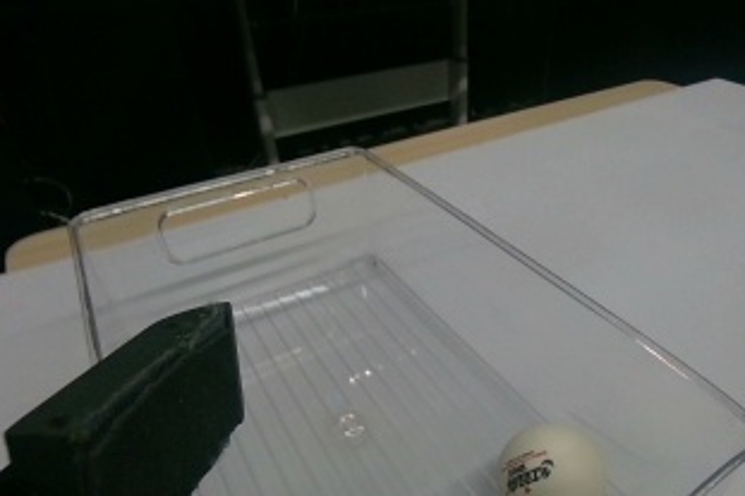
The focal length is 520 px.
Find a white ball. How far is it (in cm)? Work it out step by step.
Pixel: (552, 470)
Edges: (499, 481), (604, 481)
Span in the image = 604 − 499 = 105 px
Real span ≈ 3.7 cm
Depth = focal length × real span ÷ span in the image = 520 × 3.7 ÷ 105 = 18.3 cm
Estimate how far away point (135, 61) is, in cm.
125.8
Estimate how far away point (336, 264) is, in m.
0.356
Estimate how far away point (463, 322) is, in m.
0.297
